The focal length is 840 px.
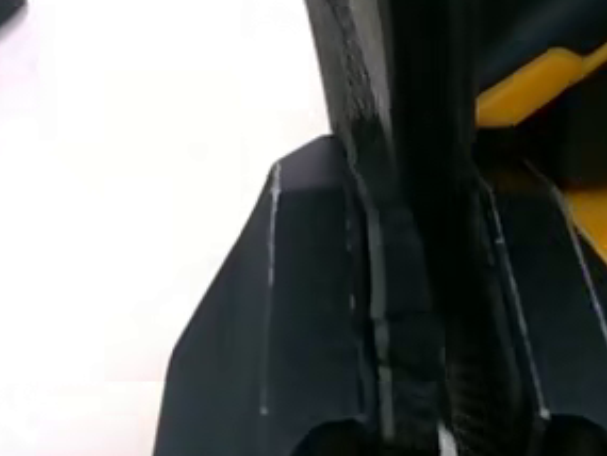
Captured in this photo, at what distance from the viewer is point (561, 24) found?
86mm

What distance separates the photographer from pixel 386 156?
7.4 centimetres

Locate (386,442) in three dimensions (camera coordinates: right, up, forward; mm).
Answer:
(6, -15, 59)

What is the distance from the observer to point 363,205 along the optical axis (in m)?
0.07

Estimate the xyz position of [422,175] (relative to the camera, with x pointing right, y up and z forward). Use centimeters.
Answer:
(1.0, 0.4, 6.9)

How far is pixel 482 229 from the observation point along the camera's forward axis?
6.9 cm

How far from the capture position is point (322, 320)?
63 mm

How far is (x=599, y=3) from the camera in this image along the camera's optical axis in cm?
8.6

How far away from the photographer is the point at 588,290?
0.217ft

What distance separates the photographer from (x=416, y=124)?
6.6 cm

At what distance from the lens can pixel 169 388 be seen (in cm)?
6.4

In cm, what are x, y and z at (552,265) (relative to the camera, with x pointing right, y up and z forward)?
(2.0, -0.3, 6.7)
